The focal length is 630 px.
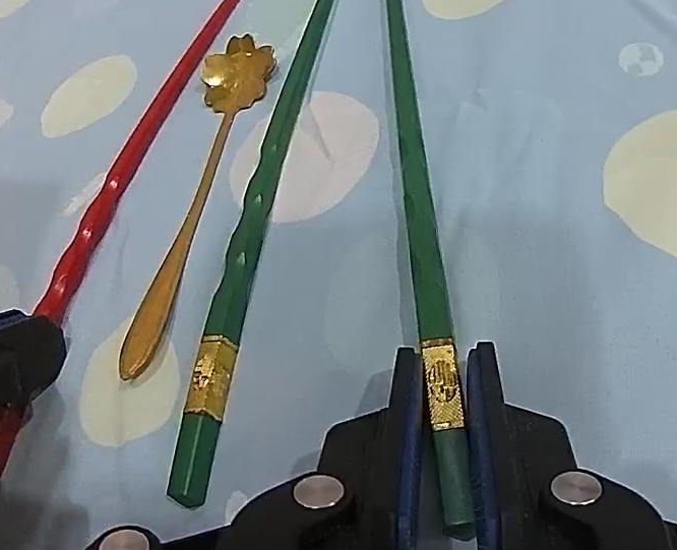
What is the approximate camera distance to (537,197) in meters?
0.147

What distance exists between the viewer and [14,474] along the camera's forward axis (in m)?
0.154

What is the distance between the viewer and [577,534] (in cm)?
7.0

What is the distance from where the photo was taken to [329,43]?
205mm

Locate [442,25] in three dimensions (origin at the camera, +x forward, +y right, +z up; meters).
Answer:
(0.192, 0.032, 0.081)

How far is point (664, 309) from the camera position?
122mm

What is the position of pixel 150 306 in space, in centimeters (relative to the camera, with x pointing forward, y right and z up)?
(16.6, -5.1, -0.9)

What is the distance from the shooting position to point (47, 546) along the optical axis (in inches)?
5.50

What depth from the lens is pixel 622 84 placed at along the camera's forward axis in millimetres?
157

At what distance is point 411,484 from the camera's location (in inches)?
3.39

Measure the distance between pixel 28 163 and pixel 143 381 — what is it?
0.125 m

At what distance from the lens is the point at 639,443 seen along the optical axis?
110 mm

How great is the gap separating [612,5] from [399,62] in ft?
0.236

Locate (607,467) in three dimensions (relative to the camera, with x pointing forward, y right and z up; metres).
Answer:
(0.110, 0.050, -0.038)

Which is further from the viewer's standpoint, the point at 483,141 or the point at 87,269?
the point at 87,269

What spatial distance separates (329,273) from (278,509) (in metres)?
0.084

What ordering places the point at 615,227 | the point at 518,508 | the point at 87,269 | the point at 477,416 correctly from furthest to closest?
the point at 87,269, the point at 615,227, the point at 477,416, the point at 518,508

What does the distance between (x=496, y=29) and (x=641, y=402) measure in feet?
0.411

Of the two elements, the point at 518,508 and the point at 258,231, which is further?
the point at 258,231

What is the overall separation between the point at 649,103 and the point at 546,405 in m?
0.089

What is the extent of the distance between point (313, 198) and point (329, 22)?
0.080m

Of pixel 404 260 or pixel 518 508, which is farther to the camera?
pixel 404 260

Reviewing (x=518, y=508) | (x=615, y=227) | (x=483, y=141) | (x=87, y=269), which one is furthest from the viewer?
(x=87, y=269)
